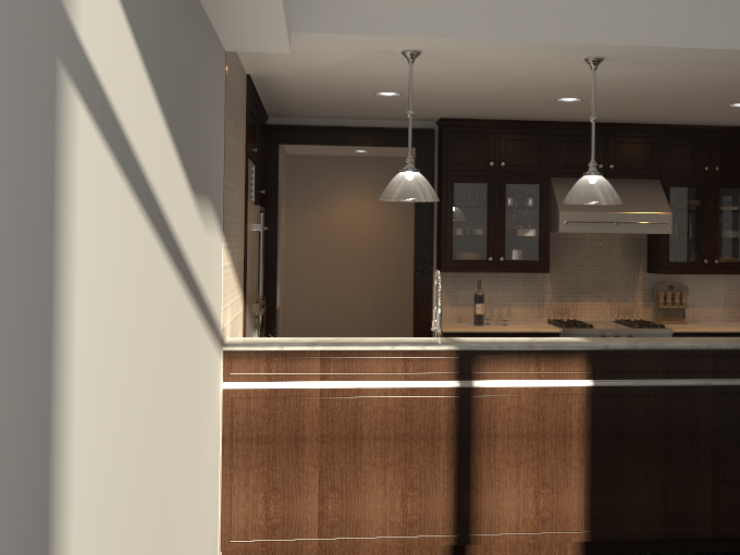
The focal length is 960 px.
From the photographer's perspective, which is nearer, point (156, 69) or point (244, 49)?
point (156, 69)

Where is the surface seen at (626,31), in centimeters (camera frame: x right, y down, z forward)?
(128, -123, 467)

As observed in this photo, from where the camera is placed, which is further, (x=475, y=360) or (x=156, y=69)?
(x=475, y=360)

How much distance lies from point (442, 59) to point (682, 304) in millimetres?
3960

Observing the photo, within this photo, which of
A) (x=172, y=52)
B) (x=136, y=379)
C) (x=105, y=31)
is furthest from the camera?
(x=172, y=52)

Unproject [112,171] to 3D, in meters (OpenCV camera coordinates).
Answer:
(-0.57, -0.24, 2.16)

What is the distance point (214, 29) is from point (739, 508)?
11.5 feet

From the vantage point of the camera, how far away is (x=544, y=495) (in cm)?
483

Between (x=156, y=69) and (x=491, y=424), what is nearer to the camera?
(x=156, y=69)

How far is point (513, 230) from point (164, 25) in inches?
208

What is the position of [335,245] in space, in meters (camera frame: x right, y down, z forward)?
(-0.40, -0.39, 11.56)

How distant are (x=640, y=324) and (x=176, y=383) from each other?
5.39 m

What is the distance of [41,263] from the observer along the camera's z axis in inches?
64.6

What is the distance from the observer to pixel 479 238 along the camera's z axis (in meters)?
7.79

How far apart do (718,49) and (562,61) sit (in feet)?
2.75

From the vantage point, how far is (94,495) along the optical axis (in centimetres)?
207

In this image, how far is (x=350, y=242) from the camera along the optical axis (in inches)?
455

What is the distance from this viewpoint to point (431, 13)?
462cm

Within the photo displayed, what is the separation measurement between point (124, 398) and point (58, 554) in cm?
60

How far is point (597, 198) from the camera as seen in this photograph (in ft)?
16.1

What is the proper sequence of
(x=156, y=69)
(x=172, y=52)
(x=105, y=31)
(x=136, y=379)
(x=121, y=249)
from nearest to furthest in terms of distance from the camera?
1. (x=105, y=31)
2. (x=121, y=249)
3. (x=136, y=379)
4. (x=156, y=69)
5. (x=172, y=52)

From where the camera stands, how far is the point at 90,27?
6.34ft

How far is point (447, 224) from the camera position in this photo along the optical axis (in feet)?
25.5
